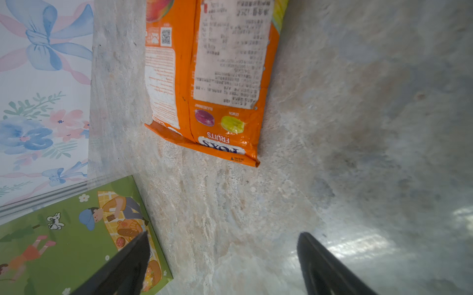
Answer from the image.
Input: Toward which side of the picture must the green packet at pixel 58,243 be pushed to come into line with the gripper?
Output: right
Input: Is the direct distance between the orange snack packet at pixel 212,40 and the gripper's fingertips over 22cm? Return a boolean.
Output: false
Input: Should the gripper move down or up in the image to stay away from the green packet at pixel 58,243?
Output: up
Input: The green packet at pixel 58,243 is where the orange snack packet at pixel 212,40 needs to go. Does it have to move closer to the camera or farther from the camera?
Output: farther
